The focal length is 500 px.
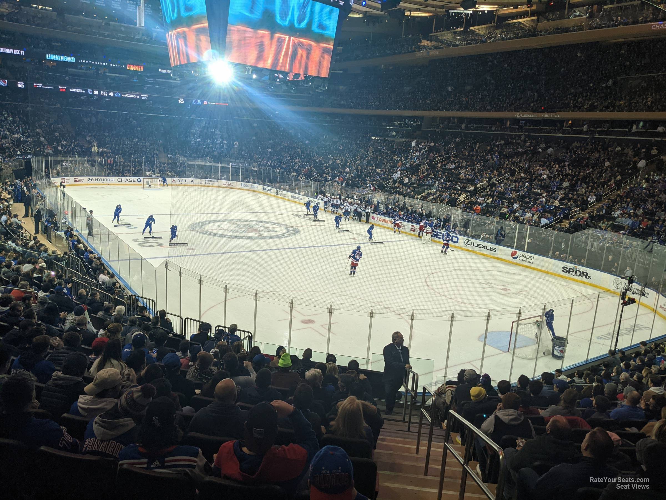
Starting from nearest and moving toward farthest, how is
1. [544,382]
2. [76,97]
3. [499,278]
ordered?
1. [544,382]
2. [499,278]
3. [76,97]

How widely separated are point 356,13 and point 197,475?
45.7m

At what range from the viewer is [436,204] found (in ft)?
94.6

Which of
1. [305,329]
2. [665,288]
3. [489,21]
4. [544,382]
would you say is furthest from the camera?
[489,21]

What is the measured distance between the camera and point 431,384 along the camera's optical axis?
964cm

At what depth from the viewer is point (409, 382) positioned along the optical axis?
32.2ft

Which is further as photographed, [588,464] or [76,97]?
[76,97]

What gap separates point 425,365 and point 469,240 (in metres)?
17.5

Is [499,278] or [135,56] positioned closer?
[499,278]

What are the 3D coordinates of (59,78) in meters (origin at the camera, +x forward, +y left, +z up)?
(48.66, 26.44, 16.54)

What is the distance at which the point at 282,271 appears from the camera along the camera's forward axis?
19953mm

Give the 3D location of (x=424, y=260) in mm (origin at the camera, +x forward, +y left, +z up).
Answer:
(23766, -4305, -491)

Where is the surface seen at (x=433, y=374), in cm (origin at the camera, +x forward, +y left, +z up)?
(1064, -213, -264)

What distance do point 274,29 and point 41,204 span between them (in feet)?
43.4

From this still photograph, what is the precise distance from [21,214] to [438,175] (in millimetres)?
26499

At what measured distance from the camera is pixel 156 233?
25344 mm

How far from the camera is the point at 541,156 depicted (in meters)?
33.3

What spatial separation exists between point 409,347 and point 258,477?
24.9 ft

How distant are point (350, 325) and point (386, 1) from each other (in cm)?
1879

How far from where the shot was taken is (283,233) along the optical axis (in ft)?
90.4

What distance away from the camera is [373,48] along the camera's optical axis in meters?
47.5

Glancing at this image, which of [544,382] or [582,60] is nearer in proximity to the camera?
[544,382]

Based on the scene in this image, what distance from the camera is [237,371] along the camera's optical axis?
5906 millimetres
